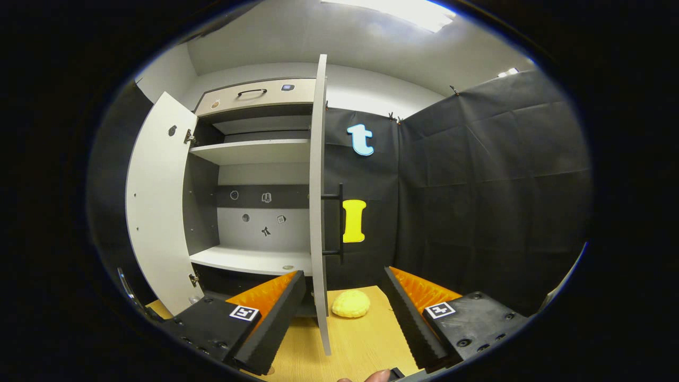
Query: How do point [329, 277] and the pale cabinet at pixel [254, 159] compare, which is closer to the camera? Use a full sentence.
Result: In the comparison between point [329, 277] and the pale cabinet at pixel [254, 159], the closer to the camera is the pale cabinet at pixel [254, 159].
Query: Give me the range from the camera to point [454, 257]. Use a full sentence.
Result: The camera sees point [454, 257] at a depth of 26.6 inches.
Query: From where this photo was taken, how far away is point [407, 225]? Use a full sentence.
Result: Point [407, 225] appears at a camera distance of 41.6 inches.
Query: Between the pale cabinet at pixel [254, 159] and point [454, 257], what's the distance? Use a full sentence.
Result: The segment joining the pale cabinet at pixel [254, 159] and point [454, 257] has a length of 43.0 inches.
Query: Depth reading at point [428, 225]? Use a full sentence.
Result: Judging by eye, point [428, 225] is 34.9 inches from the camera.
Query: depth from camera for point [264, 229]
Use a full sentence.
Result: In camera coordinates, point [264, 229] has a depth of 27.7 inches.
